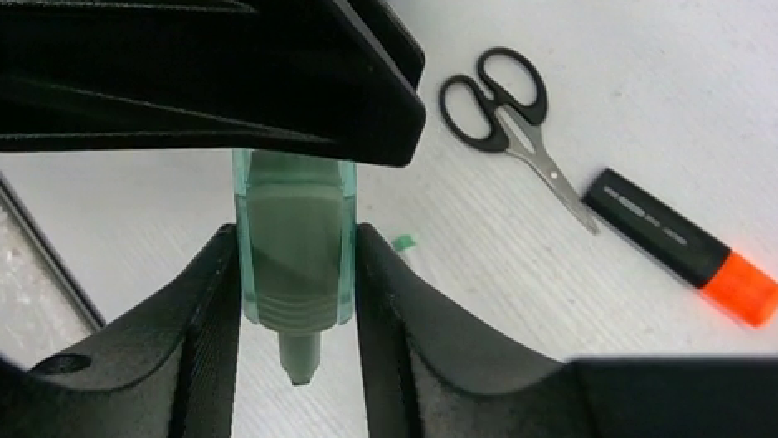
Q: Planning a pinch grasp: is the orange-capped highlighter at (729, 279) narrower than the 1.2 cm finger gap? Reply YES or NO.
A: NO
